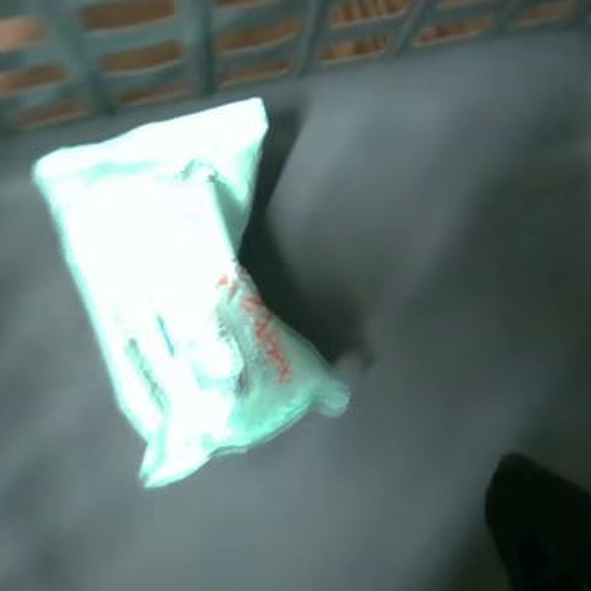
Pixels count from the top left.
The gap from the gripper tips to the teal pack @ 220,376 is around 7.9 cm.
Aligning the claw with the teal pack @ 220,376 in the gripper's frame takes 0.3 cm left and 2.8 cm down.
